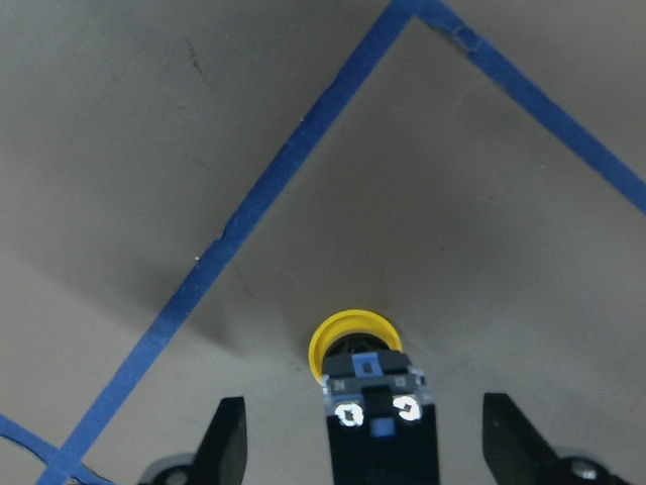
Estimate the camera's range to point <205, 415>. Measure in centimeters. 20.2
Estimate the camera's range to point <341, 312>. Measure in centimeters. 19.5
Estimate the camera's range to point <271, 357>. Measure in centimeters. 19.9
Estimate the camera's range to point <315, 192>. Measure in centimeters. 18.9
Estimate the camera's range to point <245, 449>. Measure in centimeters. 15.1
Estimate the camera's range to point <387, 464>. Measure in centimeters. 12.6
